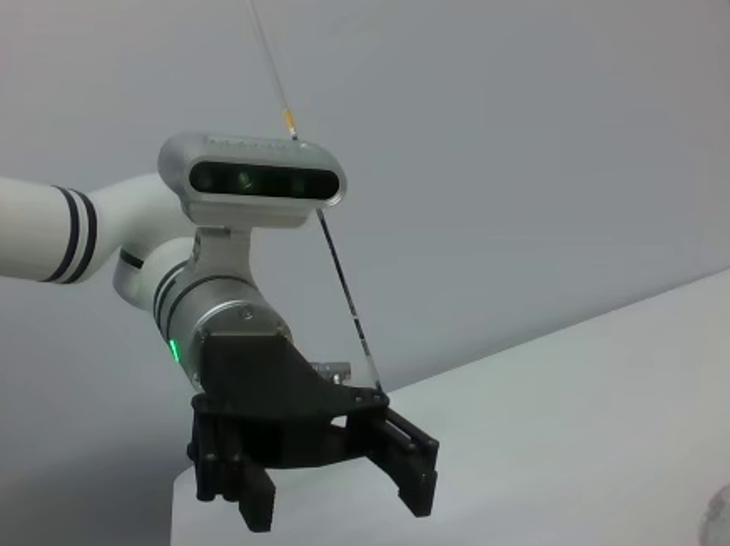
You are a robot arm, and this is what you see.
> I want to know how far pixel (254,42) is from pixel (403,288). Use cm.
24.8
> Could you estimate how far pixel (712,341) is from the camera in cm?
79.9
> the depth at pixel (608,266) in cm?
92.8
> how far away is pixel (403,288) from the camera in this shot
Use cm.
90.1
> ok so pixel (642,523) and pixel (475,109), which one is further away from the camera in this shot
pixel (475,109)
